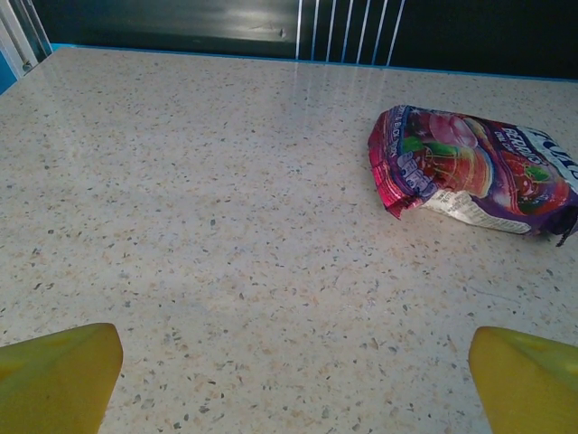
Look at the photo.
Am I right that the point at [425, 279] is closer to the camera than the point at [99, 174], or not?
yes
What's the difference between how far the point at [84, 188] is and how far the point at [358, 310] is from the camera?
~2.1 in
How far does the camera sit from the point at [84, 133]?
~11.3 in
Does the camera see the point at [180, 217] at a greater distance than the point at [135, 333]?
yes
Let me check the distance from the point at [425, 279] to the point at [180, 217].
~6.2 in
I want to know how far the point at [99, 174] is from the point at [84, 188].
~0.6 in
